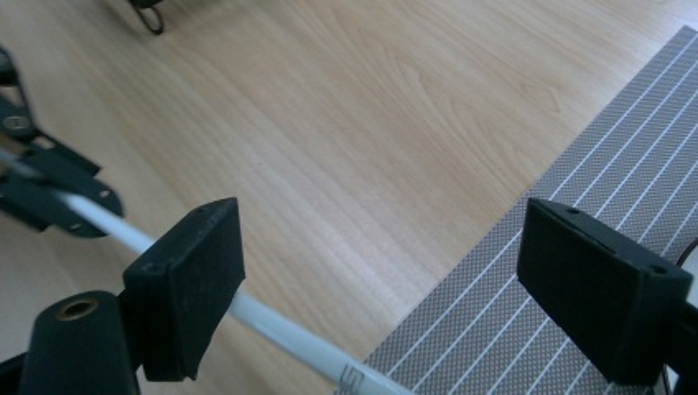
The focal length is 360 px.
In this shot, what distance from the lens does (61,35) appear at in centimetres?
26.2

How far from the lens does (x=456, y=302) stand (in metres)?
0.186

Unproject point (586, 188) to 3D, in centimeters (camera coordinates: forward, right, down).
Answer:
(21.8, 14.7, -0.5)

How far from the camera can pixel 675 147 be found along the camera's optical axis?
0.769 ft

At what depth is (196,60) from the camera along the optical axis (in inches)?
10.05

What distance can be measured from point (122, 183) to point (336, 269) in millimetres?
137

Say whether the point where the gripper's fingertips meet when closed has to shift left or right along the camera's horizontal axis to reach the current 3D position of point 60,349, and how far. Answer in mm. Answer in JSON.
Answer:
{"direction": "left", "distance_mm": 50}

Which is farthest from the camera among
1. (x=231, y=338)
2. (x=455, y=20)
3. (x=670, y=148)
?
(x=455, y=20)

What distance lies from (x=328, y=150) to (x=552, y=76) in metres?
0.175

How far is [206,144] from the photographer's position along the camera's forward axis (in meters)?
0.224

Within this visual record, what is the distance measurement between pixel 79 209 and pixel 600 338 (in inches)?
6.40

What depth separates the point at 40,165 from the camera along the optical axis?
128mm

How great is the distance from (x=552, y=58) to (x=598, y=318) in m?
0.256

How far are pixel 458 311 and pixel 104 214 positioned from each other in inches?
6.49

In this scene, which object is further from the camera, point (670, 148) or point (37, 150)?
point (670, 148)

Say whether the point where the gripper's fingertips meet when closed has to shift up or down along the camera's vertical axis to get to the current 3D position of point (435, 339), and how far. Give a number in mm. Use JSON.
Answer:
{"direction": "down", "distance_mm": 65}

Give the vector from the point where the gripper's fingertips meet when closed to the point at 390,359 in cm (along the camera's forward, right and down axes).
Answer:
(6.1, 1.2, 7.2)

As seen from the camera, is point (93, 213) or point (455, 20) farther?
point (455, 20)

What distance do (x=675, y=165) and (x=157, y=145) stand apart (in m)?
0.330

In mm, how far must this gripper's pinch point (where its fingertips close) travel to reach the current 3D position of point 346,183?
104

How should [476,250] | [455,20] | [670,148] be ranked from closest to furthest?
[476,250], [670,148], [455,20]

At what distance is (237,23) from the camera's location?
27.3cm

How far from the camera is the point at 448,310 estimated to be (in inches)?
7.25

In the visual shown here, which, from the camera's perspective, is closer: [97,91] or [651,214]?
[651,214]

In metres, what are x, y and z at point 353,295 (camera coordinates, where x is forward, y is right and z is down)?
(0.186, 0.003, 0.051)

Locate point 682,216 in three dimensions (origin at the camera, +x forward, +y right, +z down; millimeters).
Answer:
(212, 200, 12)

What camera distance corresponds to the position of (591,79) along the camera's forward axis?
0.850ft
